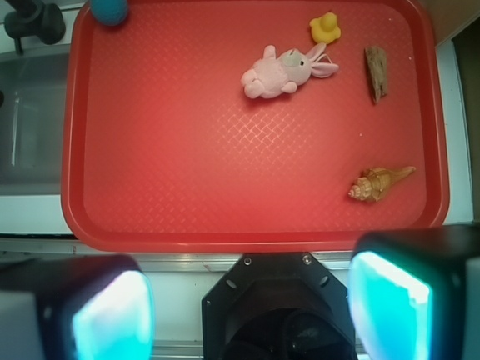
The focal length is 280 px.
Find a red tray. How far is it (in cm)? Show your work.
Position in the image: (208, 164)
Endpoints: (65, 115), (442, 115)
Size in pixels = 442 - 65 = 377 px
True size ≈ 40.1 cm
Distance = focal length × true size / size in pixels = 280 × 40.1 / 377 = 29.8 cm
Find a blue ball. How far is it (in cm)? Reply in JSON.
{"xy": [109, 4], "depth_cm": 27.8}
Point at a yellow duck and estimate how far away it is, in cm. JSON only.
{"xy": [326, 27], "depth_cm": 28.7}
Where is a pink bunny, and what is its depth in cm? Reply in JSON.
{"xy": [279, 72], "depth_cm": 27.3}
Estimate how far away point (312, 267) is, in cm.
26.3
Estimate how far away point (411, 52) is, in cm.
30.2
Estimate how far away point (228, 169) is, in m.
0.292
